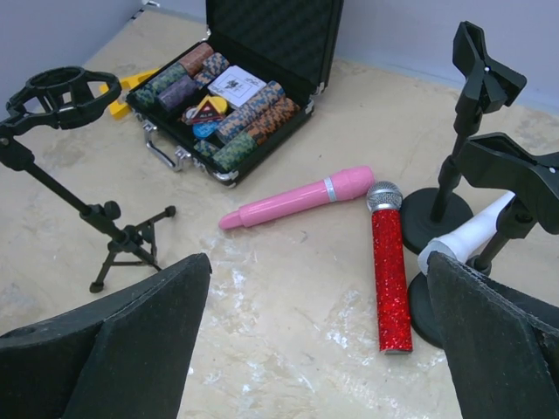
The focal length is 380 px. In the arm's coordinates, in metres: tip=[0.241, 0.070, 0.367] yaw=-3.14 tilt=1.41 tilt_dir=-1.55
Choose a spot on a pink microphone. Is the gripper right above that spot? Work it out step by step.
Pink microphone: at (347, 183)
Spot straight below the gripper: (352, 405)
Error right in the picture ≈ 0.007 m
Error up in the picture ≈ 0.279 m
Picture right, in the arm's axes = (cos(yaw), sin(yaw)) = (cos(-3.14), sin(-3.14)) = (-1.000, -0.002)
Picture up, in the arm's axes = (-sin(yaw), cos(yaw)) = (0.002, -1.000)
Move = error right · picture right + error up · picture up = 0.007 · (-1.000, -0.002) + 0.279 · (0.002, -1.000) = (-0.006, -0.279) m
New position = tip + move = (0.241, 0.070) + (-0.006, -0.279) = (0.235, -0.209) m
Length of the move = √((-0.006)² + (-0.279)²) = 0.279 m
Lined up (within 0.02 m)? 0.279 ≥ 0.02, so no
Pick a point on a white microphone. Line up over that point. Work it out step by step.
White microphone: at (458, 243)
Spot straight below the gripper: (352, 405)
Error right in the picture ≈ 0.137 m
Error up in the picture ≈ 0.166 m
Picture right, in the arm's axes = (cos(yaw), sin(yaw)) = (cos(-3.14), sin(-3.14)) = (-1.000, -0.002)
Picture up, in the arm's axes = (-sin(yaw), cos(yaw)) = (0.002, -1.000)
Move = error right · picture right + error up · picture up = 0.137 · (-1.000, -0.002) + 0.166 · (0.002, -1.000) = (-0.137, -0.166) m
New position = tip + move = (0.241, 0.070) + (-0.137, -0.166) = (0.104, -0.096) m
Length of the move = √((-0.137)² + (-0.166)²) = 0.215 m
Lined up to begin with (within 0.02 m)? 0.215 ≥ 0.02, so no
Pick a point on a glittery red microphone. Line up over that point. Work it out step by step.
Glittery red microphone: at (383, 195)
Spot straight below the gripper: (352, 405)
Error right in the picture ≈ 0.055 m
Error up in the picture ≈ 0.251 m
Picture right, in the arm's axes = (cos(yaw), sin(yaw)) = (cos(-3.14), sin(-3.14)) = (-1.000, -0.002)
Picture up, in the arm's axes = (-sin(yaw), cos(yaw)) = (0.002, -1.000)
Move = error right · picture right + error up · picture up = 0.055 · (-1.000, -0.002) + 0.251 · (0.002, -1.000) = (-0.054, -0.251) m
New position = tip + move = (0.241, 0.070) + (-0.054, -0.251) = (0.187, -0.181) m
Length of the move = √((-0.054)² + (-0.251)²) = 0.257 m
Lined up to begin with (within 0.02 m)? 0.257 ≥ 0.02, so no
